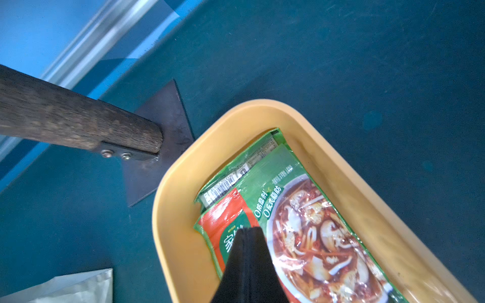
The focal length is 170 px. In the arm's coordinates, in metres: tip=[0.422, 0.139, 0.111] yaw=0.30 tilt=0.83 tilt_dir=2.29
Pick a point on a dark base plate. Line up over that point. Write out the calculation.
Dark base plate: at (162, 109)
Where the gripper would land: (269, 224)
Gap right in the image: about -0.182 m
Gap up in the image: about 0.145 m
Image right, in the arm's axes = (cos(yaw), sin(yaw)) = (cos(0.30), sin(0.30)) = (0.955, 0.296)
Image up, in the arm's axes = (-sin(yaw), cos(yaw)) = (-0.296, 0.955)
Move = gap right * image right + gap up * image up = -0.182 * (0.955, 0.296) + 0.145 * (-0.296, 0.955) = (-0.217, 0.085) m
Goal = tip + move = (0.422, 0.139) + (-0.217, 0.085) = (0.205, 0.224) m
Distance to move = sqrt((-0.217)^2 + 0.085^2) = 0.233 m
Lined up to begin with (within 0.02 m)? 0.233 >= 0.02, so no
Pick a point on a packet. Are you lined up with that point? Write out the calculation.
Packet: at (327, 268)
Where the gripper would land: (269, 224)
Gap right in the image: about 0.041 m
Gap up in the image: about -0.026 m
Image right, in the arm's axes = (cos(yaw), sin(yaw)) = (cos(0.30), sin(0.30)) = (0.955, 0.296)
Image up, in the arm's axes = (-sin(yaw), cos(yaw)) = (-0.296, 0.955)
Move = gap right * image right + gap up * image up = 0.041 * (0.955, 0.296) + (-0.026) * (-0.296, 0.955) = (0.047, -0.013) m
Goal = tip + move = (0.422, 0.139) + (0.047, -0.013) = (0.469, 0.126) m
Distance to move = sqrt(0.047^2 + (-0.013)^2) = 0.049 m
Lined up (within 0.02 m)? 0.049 >= 0.02, so no
